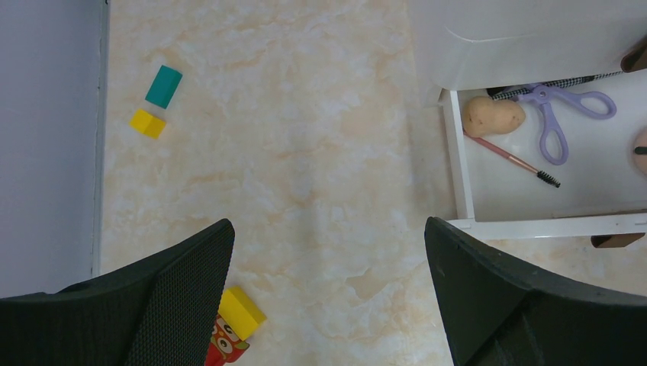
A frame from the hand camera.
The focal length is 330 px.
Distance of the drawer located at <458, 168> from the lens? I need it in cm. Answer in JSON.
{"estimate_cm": 28.3}

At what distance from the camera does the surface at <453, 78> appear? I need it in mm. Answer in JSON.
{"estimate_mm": 261}

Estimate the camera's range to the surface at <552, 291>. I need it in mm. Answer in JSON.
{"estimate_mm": 68}

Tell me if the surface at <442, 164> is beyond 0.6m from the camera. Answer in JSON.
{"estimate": false}

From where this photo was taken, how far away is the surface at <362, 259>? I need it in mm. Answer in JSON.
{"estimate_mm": 348}

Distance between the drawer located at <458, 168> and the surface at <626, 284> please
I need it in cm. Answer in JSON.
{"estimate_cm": 19.5}

